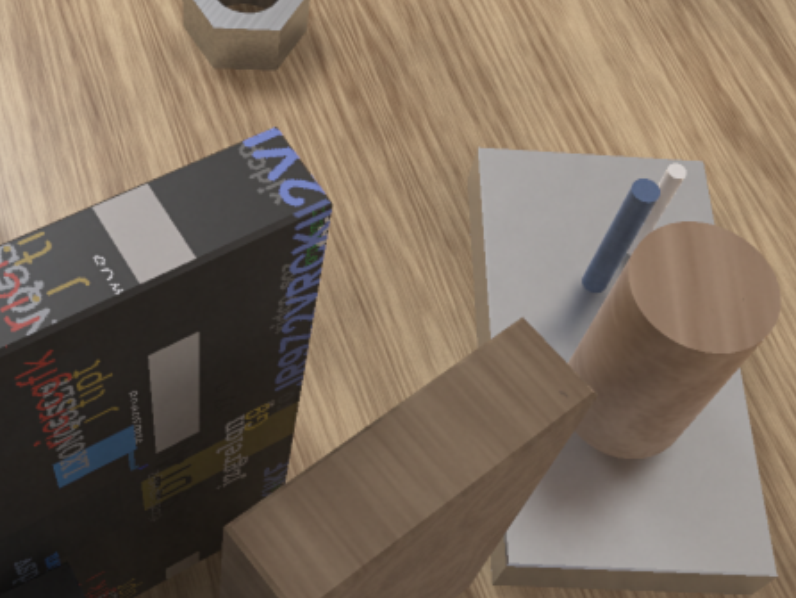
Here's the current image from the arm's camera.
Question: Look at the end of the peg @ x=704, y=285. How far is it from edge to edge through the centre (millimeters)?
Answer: 32 millimeters

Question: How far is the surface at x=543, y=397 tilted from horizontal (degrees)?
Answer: 0 degrees

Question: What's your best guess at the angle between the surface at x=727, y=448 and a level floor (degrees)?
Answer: 0 degrees

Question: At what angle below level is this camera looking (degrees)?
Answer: 58 degrees

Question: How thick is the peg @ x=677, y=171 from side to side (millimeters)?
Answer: 4 millimeters

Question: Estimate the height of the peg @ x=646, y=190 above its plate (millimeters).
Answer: 40 millimeters

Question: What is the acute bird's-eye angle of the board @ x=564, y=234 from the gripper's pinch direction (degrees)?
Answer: 90 degrees

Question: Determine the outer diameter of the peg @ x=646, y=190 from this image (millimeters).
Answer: 7 millimeters

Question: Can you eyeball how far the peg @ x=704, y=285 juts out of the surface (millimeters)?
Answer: 53 millimeters

